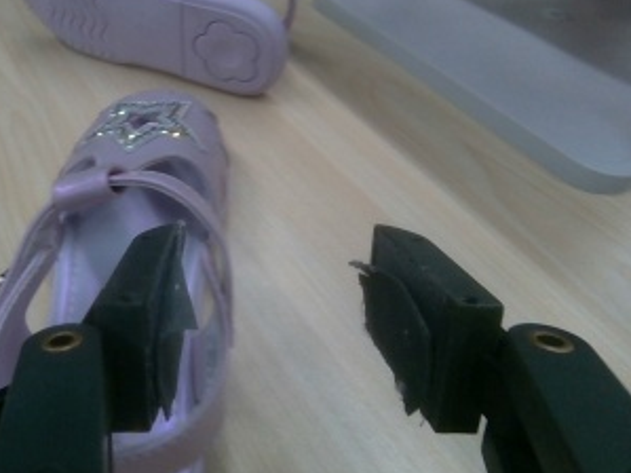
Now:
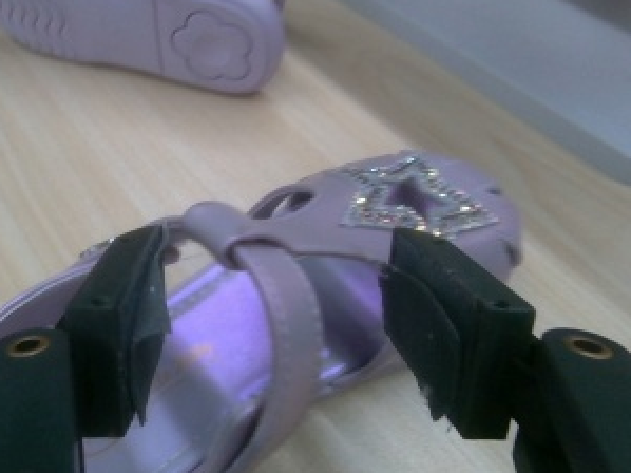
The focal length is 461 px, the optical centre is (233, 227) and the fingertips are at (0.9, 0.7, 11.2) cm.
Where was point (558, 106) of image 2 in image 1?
[523, 120]
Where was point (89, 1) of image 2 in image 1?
[128, 8]
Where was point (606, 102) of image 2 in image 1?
[566, 120]
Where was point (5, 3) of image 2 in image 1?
[58, 9]
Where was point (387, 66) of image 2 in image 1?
[379, 82]
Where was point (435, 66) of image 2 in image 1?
[422, 85]
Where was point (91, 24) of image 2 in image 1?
[128, 28]
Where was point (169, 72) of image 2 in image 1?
[190, 74]
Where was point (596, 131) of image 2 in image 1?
[553, 142]
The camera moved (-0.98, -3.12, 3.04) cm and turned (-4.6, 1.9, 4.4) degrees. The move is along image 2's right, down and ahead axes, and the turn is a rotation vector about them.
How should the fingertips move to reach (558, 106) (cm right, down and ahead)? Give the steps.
Match in image 1: (523, 120)
Lens distortion: small
With the camera's turn undone = (523, 120) rotated by (4.6, -1.9, -4.4) degrees = (498, 61)
Disparity in x = 498 - 558 = -60 px
Pixels from centre = 498 - 233 = 265 px
Depth = (focal length · move right - pixels from centre · move ahead) / disparity = (461 · (-0.98) - 265 · 3.04) / (-60) = (-451.78 - 805.6) / (-60) = -1257.38 / (-60) = 21.0 cm
Right of the camera ≈ 15.0 cm
Down from the camera ≈ -5.6 cm
Offset = (right, down, depth) - fingertips = (15.0, -5.6, 21.0) - (0.9, 0.7, 11.2) = (14.1, -6.3, 9.8) cm
Is that point where the fingertips would close? no
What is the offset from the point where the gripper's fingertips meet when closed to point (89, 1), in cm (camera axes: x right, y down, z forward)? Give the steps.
Match in image 1: (128, 8)
Lens distortion: small
With the camera's turn undone = (128, 8) rotated by (4.6, -1.9, -4.4) degrees = (88, -32)
Disparity in y = -32 - 1 = -33 px
Pixels from centre = -32 - 227 = -259 px
Depth = (focal length · move down - pixels from centre · move ahead) / disparity = (461 · (-3.12) - (-259) · 3.04) / (-33) = (-1438.32 - (-787.36)) / (-33) = -650.96 / (-33) = 19.7 cm
Right of the camera = (x - centre x) · depth / focal length = (89 - 233) · 19.7 / 461 = -6.2 cm
Down from the camera = (y - centre y) · depth / focal length = (1 - 227) · 19.7 / 461 = -9.7 cm
Offset = (right, down, depth) - fingertips = (-6.2, -9.7, 19.7) - (0.9, 0.7, 11.2) = (-7.1, -10.4, 8.5) cm
Is that point where the fingertips would close? no
